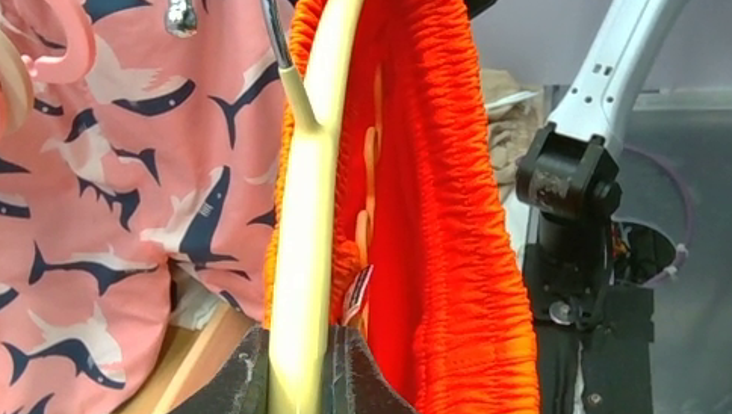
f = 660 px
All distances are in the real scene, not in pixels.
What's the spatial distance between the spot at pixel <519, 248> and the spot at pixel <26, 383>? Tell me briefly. Just about 53.7 centimeters.
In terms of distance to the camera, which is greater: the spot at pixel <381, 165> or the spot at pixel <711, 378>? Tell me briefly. The spot at pixel <711, 378>, it's more distant.
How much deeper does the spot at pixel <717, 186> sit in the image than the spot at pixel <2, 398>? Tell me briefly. Just about 11.6 centimeters.
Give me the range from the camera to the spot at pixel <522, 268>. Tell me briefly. 69.2 centimeters or so.
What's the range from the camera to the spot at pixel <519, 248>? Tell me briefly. 72.6 centimeters, roughly.
